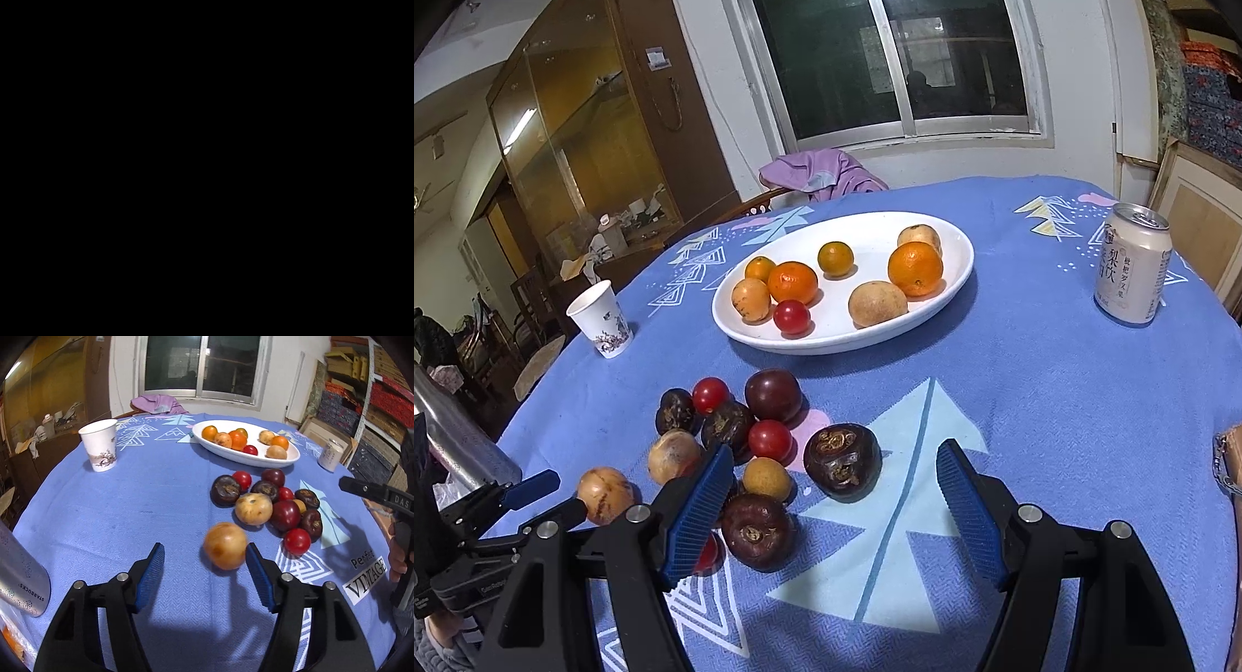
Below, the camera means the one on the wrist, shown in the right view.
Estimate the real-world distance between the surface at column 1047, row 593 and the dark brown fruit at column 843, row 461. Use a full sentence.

As the crow flies, the surface at column 1047, row 593 to the dark brown fruit at column 843, row 461 is 135 millimeters.

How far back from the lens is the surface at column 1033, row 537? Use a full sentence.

The range from the camera to the surface at column 1033, row 537 is 60 millimeters.

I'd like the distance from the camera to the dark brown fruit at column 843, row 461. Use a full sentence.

The distance from the camera to the dark brown fruit at column 843, row 461 is 173 millimeters.

